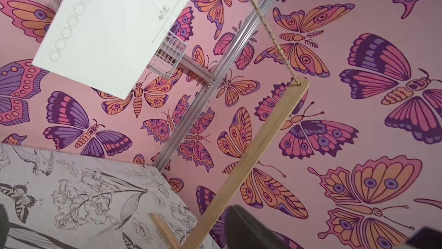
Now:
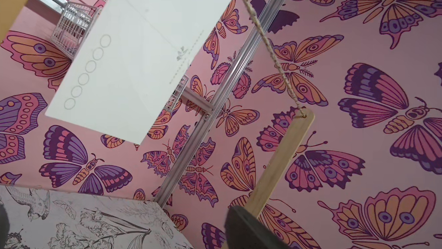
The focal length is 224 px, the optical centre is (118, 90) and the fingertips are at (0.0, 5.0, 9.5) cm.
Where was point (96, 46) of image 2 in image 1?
[77, 1]
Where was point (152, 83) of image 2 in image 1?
[133, 40]
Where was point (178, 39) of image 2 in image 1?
out of view
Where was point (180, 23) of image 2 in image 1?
out of view
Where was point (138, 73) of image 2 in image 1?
[119, 32]
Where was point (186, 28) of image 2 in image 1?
out of view
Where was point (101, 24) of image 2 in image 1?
out of view
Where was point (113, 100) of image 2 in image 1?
[96, 57]
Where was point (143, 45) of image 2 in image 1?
[123, 5]
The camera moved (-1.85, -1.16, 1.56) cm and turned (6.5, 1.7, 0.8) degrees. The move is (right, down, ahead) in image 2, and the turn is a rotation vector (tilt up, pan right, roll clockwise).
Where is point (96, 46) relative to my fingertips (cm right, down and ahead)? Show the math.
Match in image 1: (77, 1)
Lens distortion: small
Corrected for the turn = (77, 1) rotated by (-6.5, -1.7, -0.8) degrees = (71, 29)
Parallax in x = 71 - 96 = -25 px
Pixels from centre = 71 - 118 = -47 px
Depth = (focal length × move right - pixels from centre × move ahead) / parallax = (224 × (-1.85) - (-47) × 1.56) / (-25) = (-414.4 - (-73.32)) / (-25) = -341.08 / (-25) = 13.6 cm
Right of the camera ≈ -1.3 cm
Down from the camera ≈ -2.5 cm
Offset = (right, down, depth) - fingertips = (-1.3, -2.5, 13.6) - (0.0, 5.0, 9.5) = (-1.3, -7.5, 4.1) cm
Would the fingertips close on that exact spot? no
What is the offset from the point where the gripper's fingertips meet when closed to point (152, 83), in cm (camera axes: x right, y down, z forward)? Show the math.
Match in image 1: (133, 40)
Lens distortion: small
Corrected for the turn = (133, 40) rotated by (-6.5, -1.7, -0.8) degrees = (126, 66)
Parallax in x = 126 - 152 = -26 px
Pixels from centre = 126 - 118 = 8 px
Depth = (focal length × move right - pixels from centre × move ahead) / parallax = (224 × (-1.85) - 8 × 1.56) / (-26) = (-414.4 - 12.48) / (-26) = -426.88 / (-26) = 16.4 cm
Right of the camera = (x - centre x) × depth / focal length = (152 - 118) × 16.4 / 224 = 2.5 cm
Down from the camera = (y - centre y) × depth / focal length = (83 - 90) × 16.4 / 224 = -0.5 cm
Offset = (right, down, depth) - fingertips = (2.5, -0.5, 16.4) - (0.0, 5.0, 9.5) = (2.5, -5.5, 6.9) cm
Would the fingertips close on that exact spot? no
